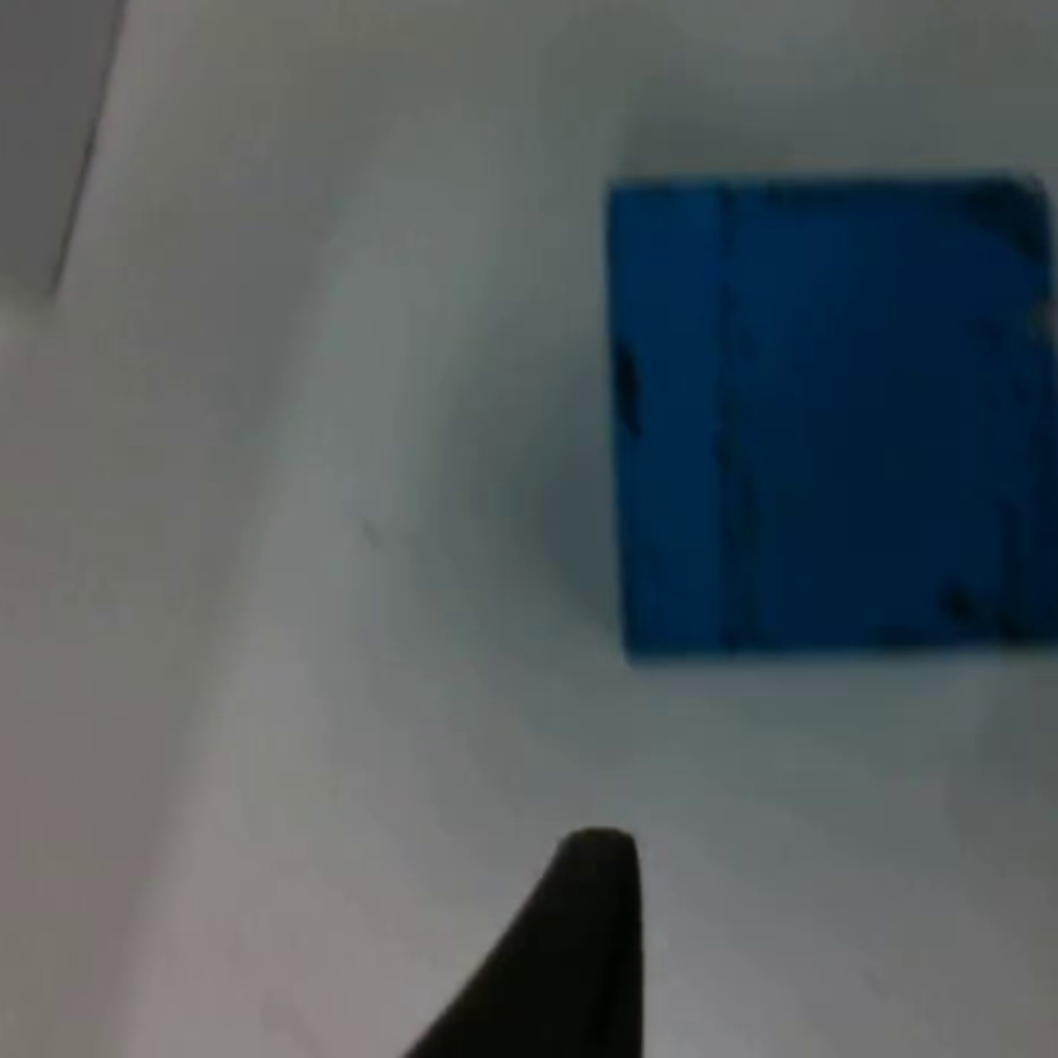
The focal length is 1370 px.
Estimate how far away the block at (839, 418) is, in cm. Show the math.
Real size ≈ 5.3 cm
Edges: (832, 180), (847, 651)
Apparent size = √((847 - 832)² + (651 - 180)²) = 471 px
Distance = focal length · real size / apparent size = 1370 · 5.3 / 471 = 15.4 cm
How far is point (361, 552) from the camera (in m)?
0.195
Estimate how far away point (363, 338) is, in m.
0.197
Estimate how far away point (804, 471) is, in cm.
15.6
